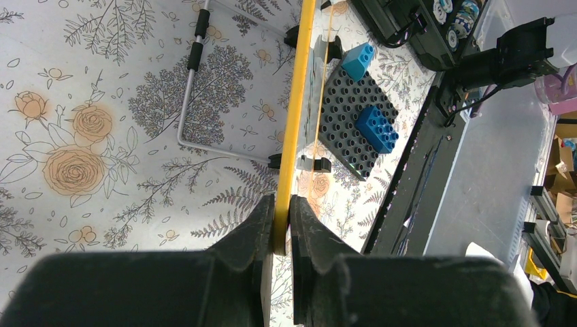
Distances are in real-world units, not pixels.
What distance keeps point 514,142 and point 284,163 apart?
82.9cm

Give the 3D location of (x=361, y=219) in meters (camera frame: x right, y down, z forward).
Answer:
(0.101, 0.074, 0.414)

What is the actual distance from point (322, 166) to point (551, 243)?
2.952ft

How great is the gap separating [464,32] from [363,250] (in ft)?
1.280

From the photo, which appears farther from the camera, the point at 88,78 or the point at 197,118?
the point at 197,118

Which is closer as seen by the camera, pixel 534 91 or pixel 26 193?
pixel 26 193

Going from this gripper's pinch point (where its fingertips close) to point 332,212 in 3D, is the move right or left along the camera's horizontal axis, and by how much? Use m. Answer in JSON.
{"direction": "right", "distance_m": 0.058}

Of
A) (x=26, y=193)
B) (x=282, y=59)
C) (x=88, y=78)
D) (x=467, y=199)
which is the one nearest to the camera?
(x=26, y=193)

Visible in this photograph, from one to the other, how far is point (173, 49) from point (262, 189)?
164 mm

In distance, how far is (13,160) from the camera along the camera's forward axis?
0.210m

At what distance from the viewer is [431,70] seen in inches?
19.82

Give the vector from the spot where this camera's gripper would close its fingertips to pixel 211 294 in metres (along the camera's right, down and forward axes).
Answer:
(-0.007, -0.004, -0.116)

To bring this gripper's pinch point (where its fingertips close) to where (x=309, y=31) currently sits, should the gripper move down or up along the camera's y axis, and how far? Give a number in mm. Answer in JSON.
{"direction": "up", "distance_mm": 80}

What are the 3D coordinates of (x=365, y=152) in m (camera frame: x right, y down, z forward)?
(0.105, -0.019, 0.406)

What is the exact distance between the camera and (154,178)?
0.263 meters

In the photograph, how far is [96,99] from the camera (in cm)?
23.9

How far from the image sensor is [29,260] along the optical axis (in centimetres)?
21.4

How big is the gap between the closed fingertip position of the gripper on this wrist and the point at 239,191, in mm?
169

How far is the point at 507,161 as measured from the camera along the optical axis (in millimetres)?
701

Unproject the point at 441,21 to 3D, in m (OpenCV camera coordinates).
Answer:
(0.233, -0.223, 0.445)

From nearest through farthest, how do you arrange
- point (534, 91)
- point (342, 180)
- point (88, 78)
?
point (88, 78), point (342, 180), point (534, 91)

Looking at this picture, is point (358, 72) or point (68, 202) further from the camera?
point (358, 72)

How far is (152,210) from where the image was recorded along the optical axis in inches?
10.30

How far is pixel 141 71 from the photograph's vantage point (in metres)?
0.258

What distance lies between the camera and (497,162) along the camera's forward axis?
668 mm

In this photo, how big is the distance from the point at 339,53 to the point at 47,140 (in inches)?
12.09

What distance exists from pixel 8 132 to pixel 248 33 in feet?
0.740
